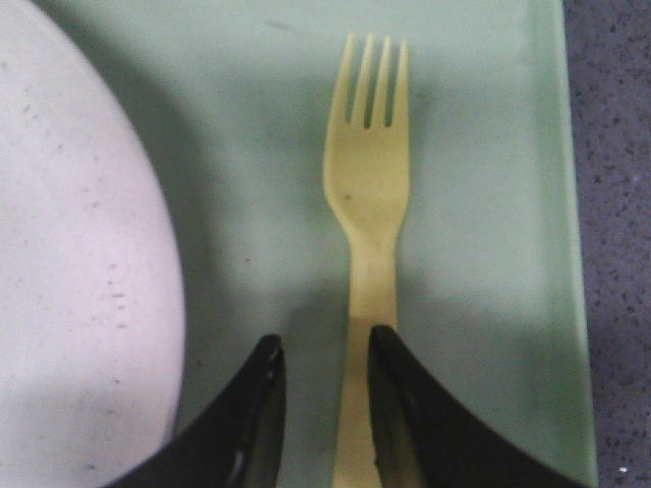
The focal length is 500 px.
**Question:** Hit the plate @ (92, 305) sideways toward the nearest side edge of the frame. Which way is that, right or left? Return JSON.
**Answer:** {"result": "left"}

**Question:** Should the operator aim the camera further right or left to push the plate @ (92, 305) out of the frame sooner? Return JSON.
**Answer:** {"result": "right"}

